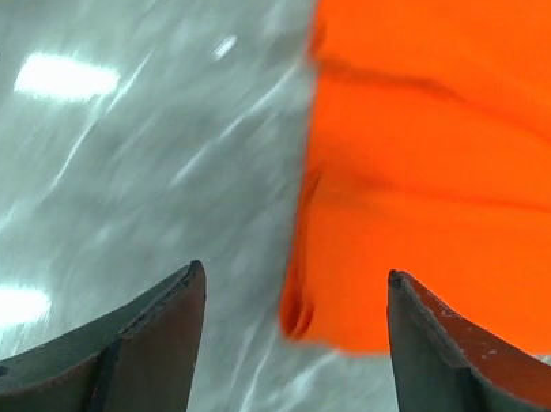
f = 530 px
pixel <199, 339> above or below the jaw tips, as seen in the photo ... below
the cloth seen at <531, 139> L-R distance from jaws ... 13.0 cm to the right
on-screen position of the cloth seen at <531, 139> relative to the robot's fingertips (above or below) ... above
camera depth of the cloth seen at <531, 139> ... 31.3 cm
